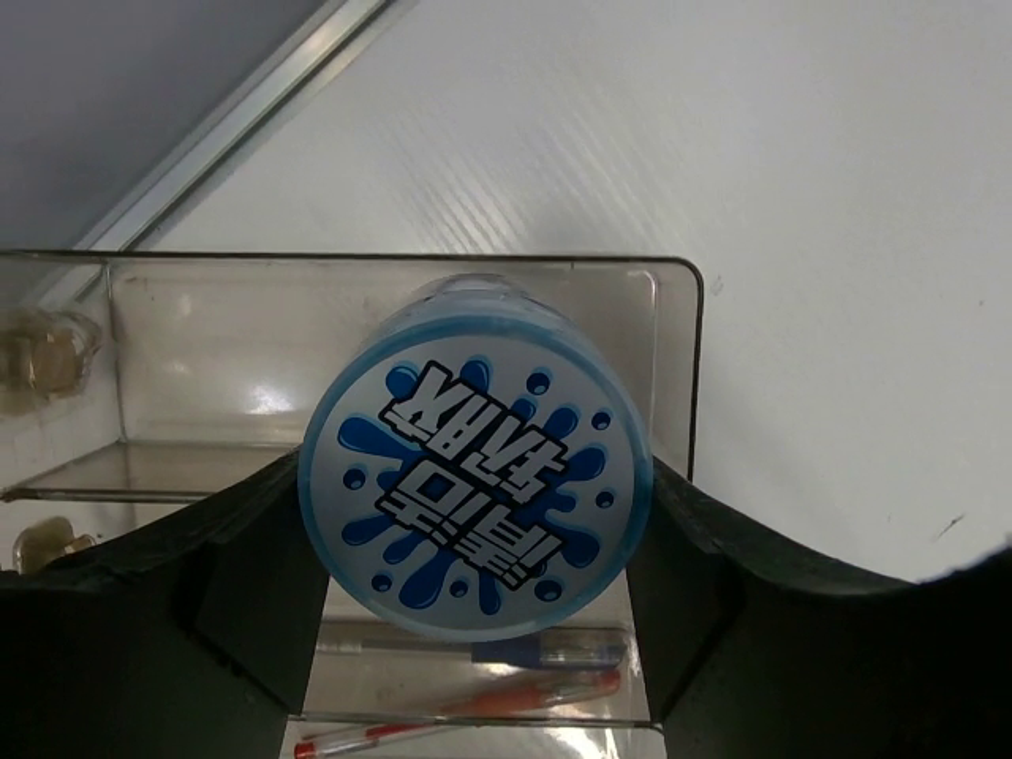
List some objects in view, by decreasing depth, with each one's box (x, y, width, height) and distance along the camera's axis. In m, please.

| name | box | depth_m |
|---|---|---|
| red pen | [294, 670, 327, 89] | 0.269 |
| blue pen | [316, 620, 312, 50] | 0.266 |
| clear plastic organizer tray | [0, 253, 700, 481] | 0.253 |
| clear glass bottle | [0, 307, 101, 109] | 0.216 |

